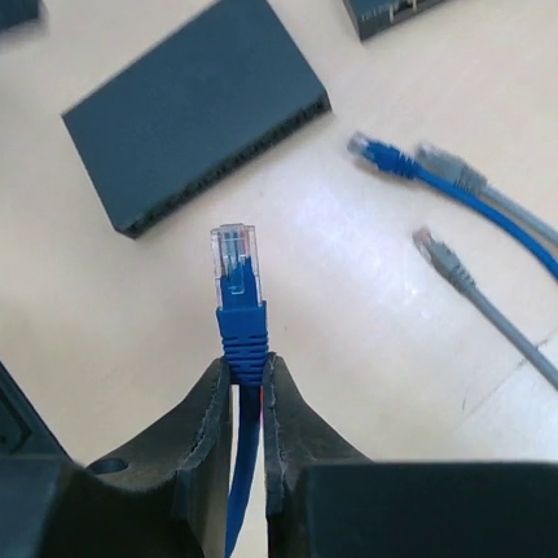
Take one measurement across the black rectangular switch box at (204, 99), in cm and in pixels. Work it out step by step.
True span ≈ 15.5 cm
Edges: (89, 176), (292, 42)
Span in the image = √((292 − 89)² + (176 − 42)²) = 243 px
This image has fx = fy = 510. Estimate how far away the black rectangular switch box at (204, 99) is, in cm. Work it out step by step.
Distance from the camera = focal length × true span ÷ span in the image = 510 × 15.5 ÷ 243 = 32.5 cm
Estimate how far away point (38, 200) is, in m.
0.374
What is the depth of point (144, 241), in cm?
34.5
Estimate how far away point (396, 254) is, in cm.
30.1
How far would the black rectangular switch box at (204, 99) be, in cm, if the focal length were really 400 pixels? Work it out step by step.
Distance from the camera = focal length × true span ÷ span in the image = 400 × 15.5 ÷ 243 = 25.5 cm
